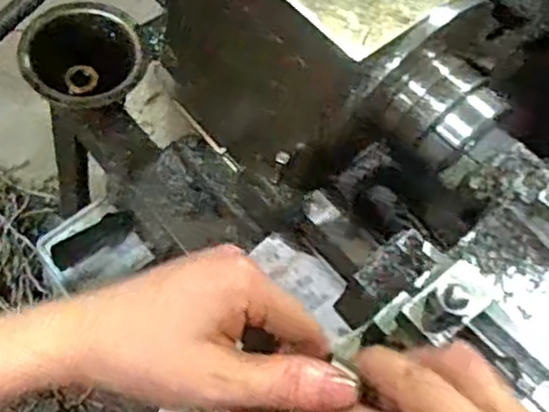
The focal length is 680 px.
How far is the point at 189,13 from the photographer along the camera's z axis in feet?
1.727

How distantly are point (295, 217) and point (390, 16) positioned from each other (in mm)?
191

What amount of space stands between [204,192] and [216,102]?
0.500 feet

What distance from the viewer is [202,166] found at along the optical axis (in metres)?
0.692

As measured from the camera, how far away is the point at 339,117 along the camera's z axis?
0.459m

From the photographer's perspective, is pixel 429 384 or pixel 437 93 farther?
pixel 437 93

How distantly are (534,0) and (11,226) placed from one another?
3.311 feet

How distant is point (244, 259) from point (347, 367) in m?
0.062

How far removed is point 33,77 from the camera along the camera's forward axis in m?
0.649

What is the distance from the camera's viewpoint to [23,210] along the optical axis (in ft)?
4.338

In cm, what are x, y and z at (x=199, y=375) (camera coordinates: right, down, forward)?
(-3.2, 6.7, 28.8)

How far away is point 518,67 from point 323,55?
0.304m

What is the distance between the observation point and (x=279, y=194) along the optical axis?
1.813ft

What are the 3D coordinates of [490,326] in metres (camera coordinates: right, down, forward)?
(0.121, 0.067, 0.453)

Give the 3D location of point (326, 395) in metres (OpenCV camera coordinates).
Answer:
(0.018, 0.074, 0.299)

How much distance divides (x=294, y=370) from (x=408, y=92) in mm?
251

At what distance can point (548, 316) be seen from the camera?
0.482m

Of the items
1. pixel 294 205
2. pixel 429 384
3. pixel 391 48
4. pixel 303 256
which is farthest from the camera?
pixel 303 256

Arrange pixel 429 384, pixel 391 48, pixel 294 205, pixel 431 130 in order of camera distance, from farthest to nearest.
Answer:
pixel 294 205 > pixel 431 130 > pixel 391 48 > pixel 429 384

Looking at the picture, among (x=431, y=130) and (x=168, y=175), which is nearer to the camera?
(x=431, y=130)

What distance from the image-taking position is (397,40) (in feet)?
1.431

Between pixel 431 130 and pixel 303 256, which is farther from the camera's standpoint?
pixel 303 256

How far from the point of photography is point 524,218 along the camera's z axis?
49.6 centimetres
